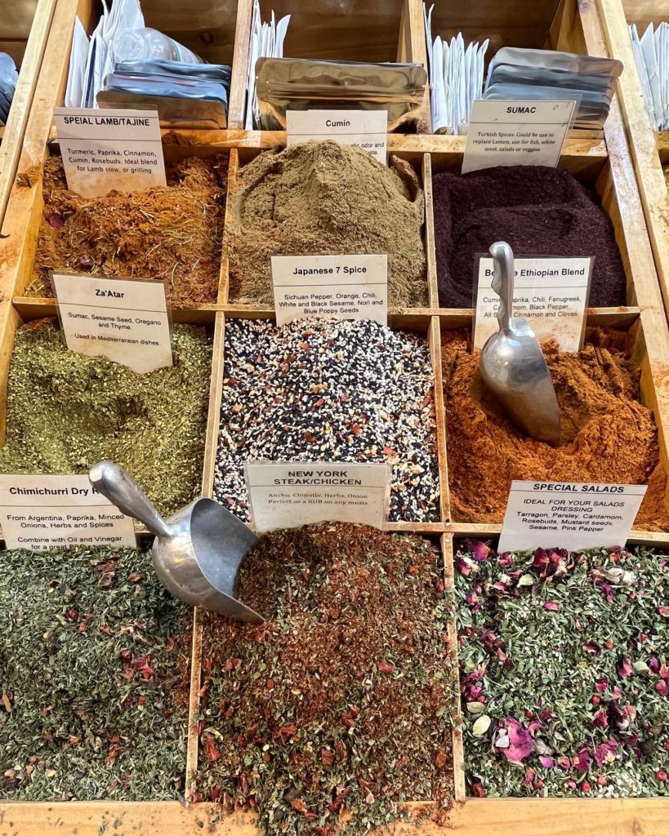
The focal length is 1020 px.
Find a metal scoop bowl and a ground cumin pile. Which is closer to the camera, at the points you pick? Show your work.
Metal scoop bowl: pixel (519, 361), depth ≈ 81.4 cm
Ground cumin pile: pixel (325, 217), depth ≈ 90.5 cm
Depths: 81.4 < 90.5
Answer: metal scoop bowl
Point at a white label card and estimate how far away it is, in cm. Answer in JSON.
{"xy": [568, 515], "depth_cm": 75.3}
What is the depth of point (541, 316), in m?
0.88
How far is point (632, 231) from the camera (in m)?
0.94
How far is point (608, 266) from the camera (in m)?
0.93
